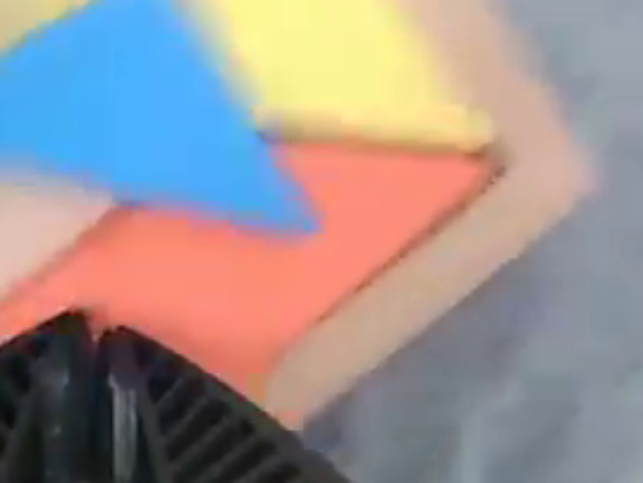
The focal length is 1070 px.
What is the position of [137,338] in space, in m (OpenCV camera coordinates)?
(-0.021, 0.011, 0.122)

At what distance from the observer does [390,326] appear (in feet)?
0.46

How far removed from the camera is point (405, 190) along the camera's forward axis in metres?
0.14

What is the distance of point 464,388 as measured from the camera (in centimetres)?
15.3

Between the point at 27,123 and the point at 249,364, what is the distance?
0.04 m

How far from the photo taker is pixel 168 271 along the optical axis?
0.13m

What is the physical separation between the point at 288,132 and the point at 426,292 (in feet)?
0.09

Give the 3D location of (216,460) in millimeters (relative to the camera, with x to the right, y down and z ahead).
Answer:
(-10, 22, 107)

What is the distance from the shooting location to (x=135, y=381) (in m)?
0.12

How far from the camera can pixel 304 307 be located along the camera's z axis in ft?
0.44

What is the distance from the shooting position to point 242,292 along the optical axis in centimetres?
13.0

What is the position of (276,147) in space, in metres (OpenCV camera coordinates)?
(-0.005, -0.011, 0.127)

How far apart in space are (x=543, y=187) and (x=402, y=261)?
0.070ft

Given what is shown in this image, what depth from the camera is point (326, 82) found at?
0.423 feet

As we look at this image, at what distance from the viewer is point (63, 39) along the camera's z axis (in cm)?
10.8
